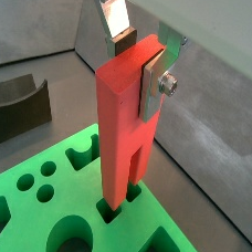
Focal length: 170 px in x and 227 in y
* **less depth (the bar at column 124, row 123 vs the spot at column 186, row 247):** bar at column 124, row 123
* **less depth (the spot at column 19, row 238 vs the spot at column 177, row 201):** spot at column 19, row 238
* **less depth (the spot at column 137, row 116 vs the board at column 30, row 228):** spot at column 137, row 116
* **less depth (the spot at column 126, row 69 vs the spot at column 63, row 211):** spot at column 126, row 69
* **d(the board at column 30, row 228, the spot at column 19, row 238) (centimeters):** 1.3
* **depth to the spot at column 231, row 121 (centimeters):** 33.1
